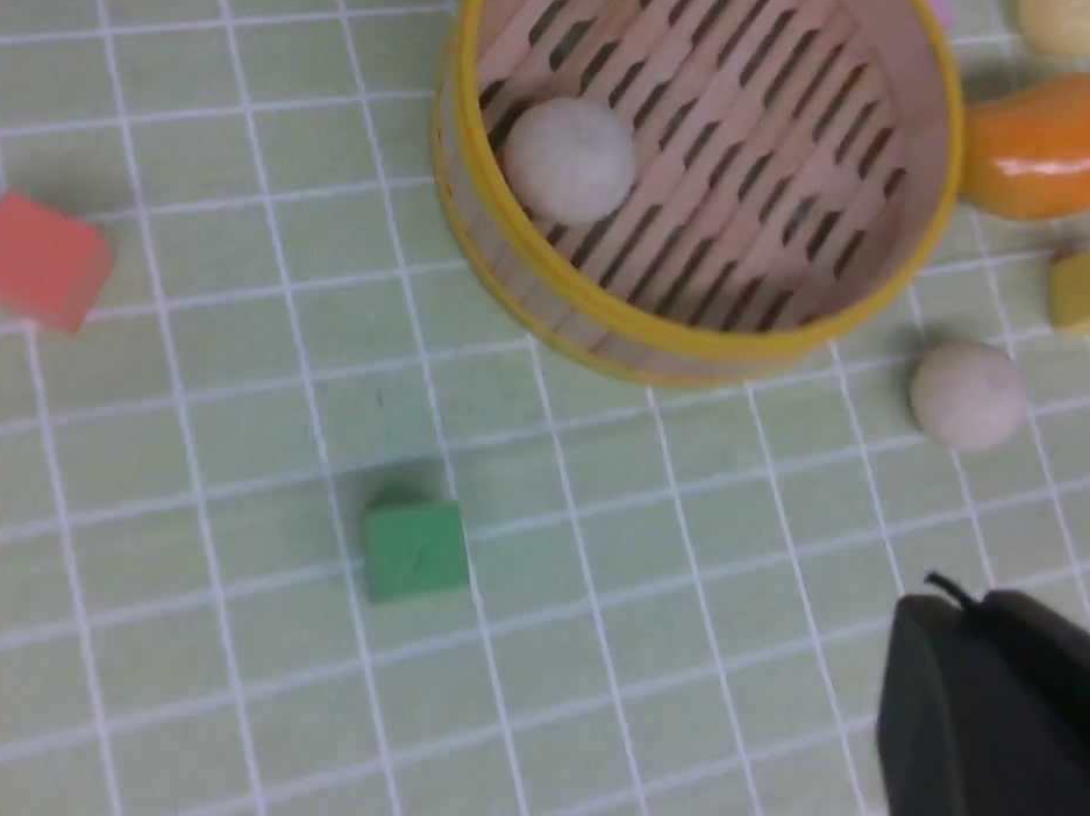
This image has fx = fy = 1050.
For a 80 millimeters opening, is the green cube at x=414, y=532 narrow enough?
yep
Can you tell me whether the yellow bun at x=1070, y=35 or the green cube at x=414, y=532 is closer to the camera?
That's the green cube.
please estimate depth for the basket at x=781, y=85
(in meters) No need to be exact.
Roughly 0.49 meters from the viewpoint.
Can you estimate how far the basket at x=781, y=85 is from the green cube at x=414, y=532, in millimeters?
That's roughly 270 millimeters.
